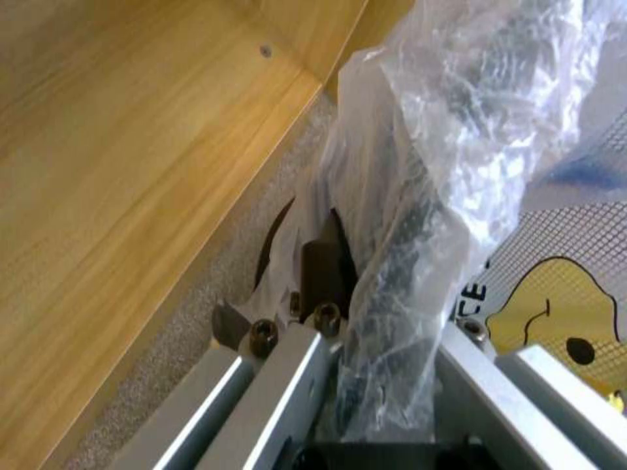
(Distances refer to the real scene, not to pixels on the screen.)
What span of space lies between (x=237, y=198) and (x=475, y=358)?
0.893ft

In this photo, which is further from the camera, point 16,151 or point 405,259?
point 16,151

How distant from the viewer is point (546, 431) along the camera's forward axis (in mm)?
66

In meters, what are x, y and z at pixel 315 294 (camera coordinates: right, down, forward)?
(0.001, 0.016, 0.117)

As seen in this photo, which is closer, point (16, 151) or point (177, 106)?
point (16, 151)

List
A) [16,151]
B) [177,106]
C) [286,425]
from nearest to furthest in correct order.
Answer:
[286,425] → [16,151] → [177,106]

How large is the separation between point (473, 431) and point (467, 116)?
0.065 metres

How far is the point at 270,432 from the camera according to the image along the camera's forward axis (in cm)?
7.0

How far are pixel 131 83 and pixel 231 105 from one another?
97 millimetres

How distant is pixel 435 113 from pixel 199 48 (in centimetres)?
33.0

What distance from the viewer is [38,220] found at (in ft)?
0.808

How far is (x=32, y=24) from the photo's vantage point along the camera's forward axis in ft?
0.943

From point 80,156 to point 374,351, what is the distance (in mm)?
293

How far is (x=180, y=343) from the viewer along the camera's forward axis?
34.8 cm

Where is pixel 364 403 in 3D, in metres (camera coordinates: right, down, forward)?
(0.015, 0.036, 0.093)

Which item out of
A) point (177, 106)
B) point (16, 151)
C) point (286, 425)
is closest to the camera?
point (286, 425)

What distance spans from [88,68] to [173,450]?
330 mm

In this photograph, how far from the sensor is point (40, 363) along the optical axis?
0.735ft

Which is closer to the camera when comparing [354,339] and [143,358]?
[354,339]

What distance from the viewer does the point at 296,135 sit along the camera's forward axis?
0.451m

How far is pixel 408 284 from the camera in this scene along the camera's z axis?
0.295ft

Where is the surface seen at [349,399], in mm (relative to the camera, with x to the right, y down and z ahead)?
(11, 36, 94)

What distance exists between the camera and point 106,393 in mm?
269
